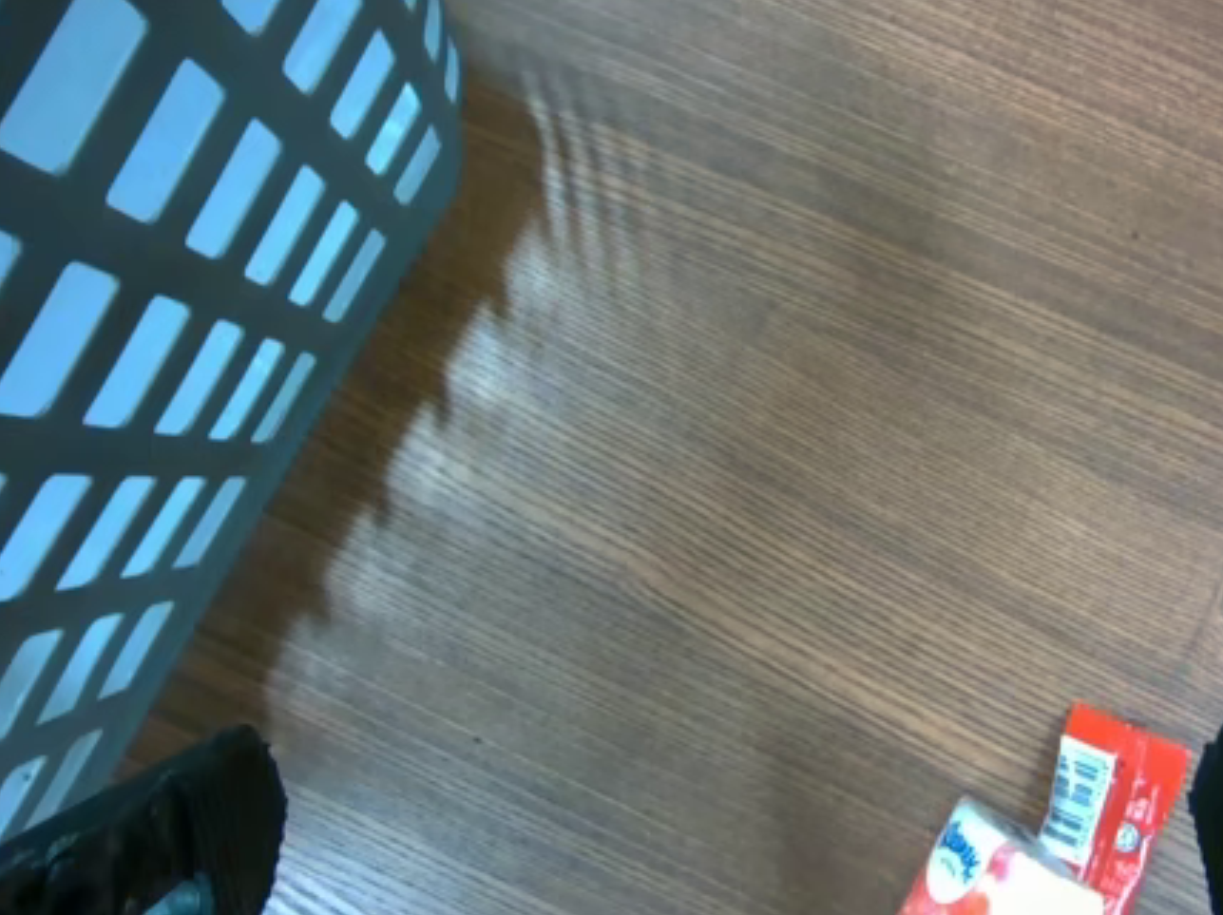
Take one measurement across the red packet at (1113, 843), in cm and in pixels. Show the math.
Real size ≈ 3.1 cm
Endpoints: (1050, 818), (1148, 857)
Size in pixels = √((1148 - 1050)² + (857 - 818)²) = 105 px
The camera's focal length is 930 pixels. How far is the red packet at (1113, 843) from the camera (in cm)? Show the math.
Distance from the camera = focal length · real size / size in pixels = 930 · 3.1 / 105 = 27.5 cm
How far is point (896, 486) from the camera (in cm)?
28.6
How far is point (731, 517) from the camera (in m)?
0.285
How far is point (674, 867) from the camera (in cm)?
27.4
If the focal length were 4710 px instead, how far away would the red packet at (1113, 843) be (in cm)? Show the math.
Distance from the camera = focal length · real size / size in pixels = 4710 · 3.1 / 105 = 139.1 cm
